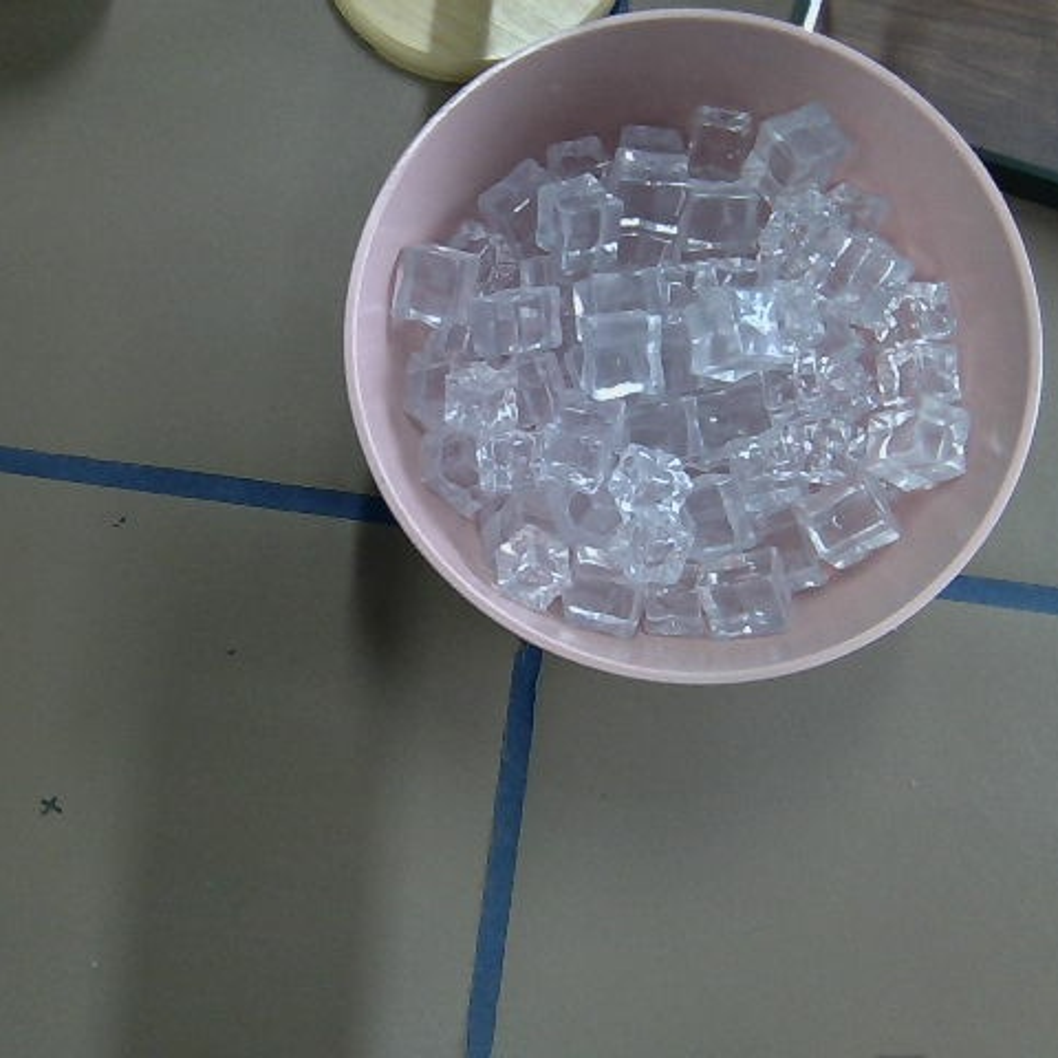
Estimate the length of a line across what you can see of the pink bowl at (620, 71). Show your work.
Real size ~ 20.5 cm
Opposite edges: (347, 347), (1041, 347)
Size in pixels = 1041 - 347 = 694 px
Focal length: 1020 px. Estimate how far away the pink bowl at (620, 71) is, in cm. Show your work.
Depth = focal length * real size / size in pixels = 1020 * 20.5 / 694 = 30.1 cm
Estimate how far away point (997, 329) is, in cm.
31.2
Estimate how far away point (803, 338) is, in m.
0.326
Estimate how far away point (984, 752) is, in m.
0.374
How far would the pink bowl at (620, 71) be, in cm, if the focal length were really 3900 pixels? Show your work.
Depth = focal length * real size / size in pixels = 3900 * 20.5 / 694 = 115.2 cm
